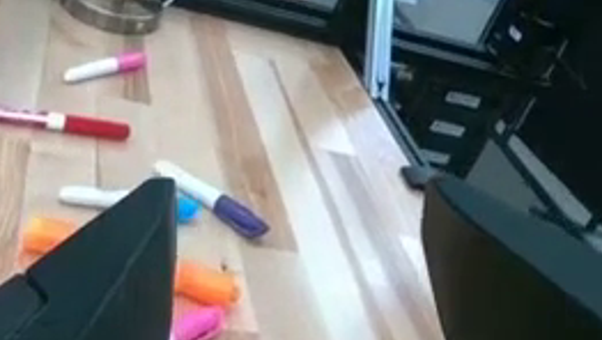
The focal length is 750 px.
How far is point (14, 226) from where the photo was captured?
1.348 feet

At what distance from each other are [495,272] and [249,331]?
0.340 m

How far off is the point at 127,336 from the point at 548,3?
2.899ft

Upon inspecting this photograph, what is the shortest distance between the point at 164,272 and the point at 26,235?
32.8 cm

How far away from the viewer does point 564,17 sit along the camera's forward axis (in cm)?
87.7

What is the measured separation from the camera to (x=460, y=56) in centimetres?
89.1

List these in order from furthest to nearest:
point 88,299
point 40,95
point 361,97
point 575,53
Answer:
point 575,53, point 361,97, point 40,95, point 88,299

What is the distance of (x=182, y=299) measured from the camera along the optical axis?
1.361 feet

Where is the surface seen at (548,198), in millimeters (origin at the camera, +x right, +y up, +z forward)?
(894, -96, 2829)

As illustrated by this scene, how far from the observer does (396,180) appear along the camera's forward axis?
0.626 m

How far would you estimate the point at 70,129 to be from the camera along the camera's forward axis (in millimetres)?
501

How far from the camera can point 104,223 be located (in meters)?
0.088

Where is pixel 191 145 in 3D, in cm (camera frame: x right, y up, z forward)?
(-8.2, 1.9, 55.0)

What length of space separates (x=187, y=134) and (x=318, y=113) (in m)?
0.156

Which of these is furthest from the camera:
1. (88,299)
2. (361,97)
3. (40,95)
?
(361,97)

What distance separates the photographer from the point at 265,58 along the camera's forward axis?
0.737 metres

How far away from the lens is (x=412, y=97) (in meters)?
0.884

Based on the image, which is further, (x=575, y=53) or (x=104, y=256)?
(x=575, y=53)

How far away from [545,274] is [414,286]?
1.446 feet

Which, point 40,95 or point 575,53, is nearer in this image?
point 40,95

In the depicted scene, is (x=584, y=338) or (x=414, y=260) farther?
(x=414, y=260)

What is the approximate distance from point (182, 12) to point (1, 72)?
262mm

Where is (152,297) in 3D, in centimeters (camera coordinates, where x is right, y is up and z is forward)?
(-1.7, -1.5, 8.8)
